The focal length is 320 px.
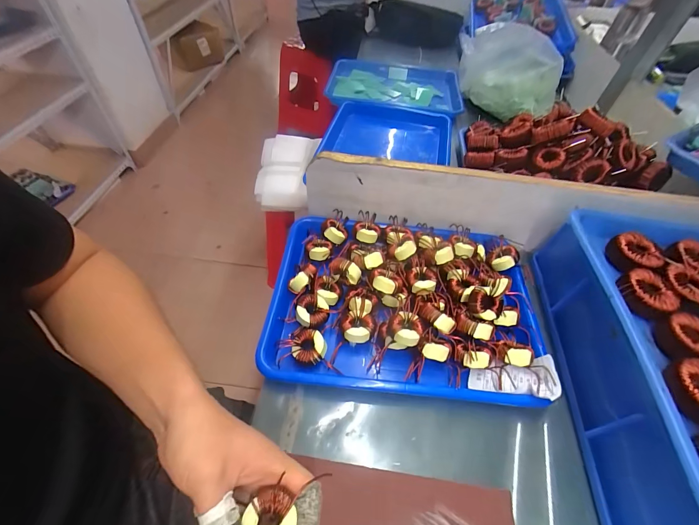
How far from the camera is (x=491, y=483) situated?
1.030 ft

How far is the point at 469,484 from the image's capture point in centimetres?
31.3

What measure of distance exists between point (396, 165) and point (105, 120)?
5.408ft

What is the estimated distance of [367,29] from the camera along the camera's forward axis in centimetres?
104.6

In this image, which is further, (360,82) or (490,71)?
(360,82)

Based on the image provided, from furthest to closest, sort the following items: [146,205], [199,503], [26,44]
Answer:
[146,205], [26,44], [199,503]

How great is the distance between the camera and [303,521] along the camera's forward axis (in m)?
0.235

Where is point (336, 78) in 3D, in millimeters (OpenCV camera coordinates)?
(-32, -462, 800)

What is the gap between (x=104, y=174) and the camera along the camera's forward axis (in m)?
1.578

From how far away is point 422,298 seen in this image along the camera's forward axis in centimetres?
41.7

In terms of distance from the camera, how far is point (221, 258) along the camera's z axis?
1383 millimetres

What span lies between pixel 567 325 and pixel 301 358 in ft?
1.083

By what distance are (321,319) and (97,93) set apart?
1.670m

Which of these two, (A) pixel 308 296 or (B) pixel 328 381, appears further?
(A) pixel 308 296

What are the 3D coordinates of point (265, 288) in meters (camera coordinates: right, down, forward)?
(-0.356, 0.110, 1.352)

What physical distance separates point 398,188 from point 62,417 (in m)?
0.451

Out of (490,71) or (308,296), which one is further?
(490,71)

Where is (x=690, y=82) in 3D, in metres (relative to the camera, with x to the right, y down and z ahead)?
(0.550, -0.291, 0.517)

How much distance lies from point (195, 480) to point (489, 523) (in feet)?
0.857

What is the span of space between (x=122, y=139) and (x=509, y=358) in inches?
73.17

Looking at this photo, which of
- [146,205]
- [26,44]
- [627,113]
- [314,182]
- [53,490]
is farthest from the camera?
[146,205]

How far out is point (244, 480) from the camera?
236 mm

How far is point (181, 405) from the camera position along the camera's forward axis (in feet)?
0.834
